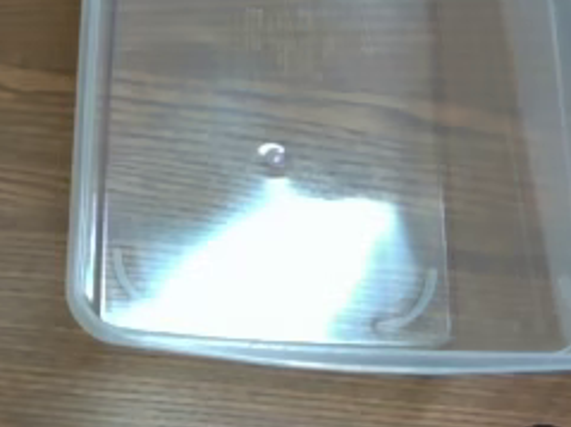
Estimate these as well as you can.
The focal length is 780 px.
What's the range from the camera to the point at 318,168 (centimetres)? 37.0
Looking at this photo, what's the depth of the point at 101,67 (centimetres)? 35.0
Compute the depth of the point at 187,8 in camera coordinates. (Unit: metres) 0.373
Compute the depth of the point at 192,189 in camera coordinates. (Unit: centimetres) 35.1
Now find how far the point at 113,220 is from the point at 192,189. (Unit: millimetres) 39
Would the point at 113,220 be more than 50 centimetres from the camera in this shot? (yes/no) No
